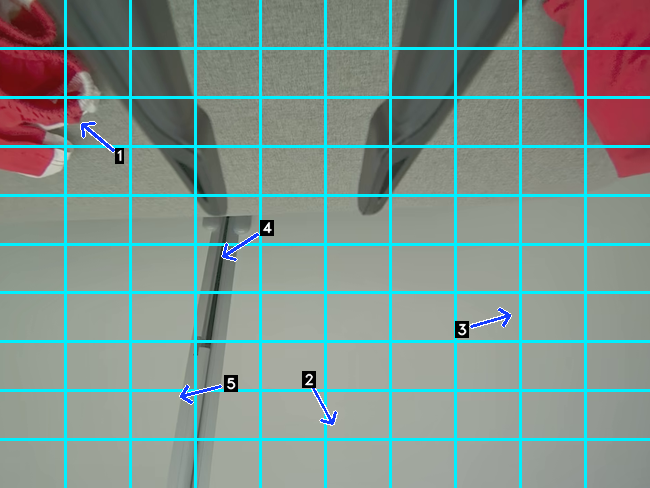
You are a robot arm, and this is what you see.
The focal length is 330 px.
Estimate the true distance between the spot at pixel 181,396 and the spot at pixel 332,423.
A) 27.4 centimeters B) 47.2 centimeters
A
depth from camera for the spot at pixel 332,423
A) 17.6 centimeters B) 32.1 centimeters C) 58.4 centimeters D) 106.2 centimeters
C
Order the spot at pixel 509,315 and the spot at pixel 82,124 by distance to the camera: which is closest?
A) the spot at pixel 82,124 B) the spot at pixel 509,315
A
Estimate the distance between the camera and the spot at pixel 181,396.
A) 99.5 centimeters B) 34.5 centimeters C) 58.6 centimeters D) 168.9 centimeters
C
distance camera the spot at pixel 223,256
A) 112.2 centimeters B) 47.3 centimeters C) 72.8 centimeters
C
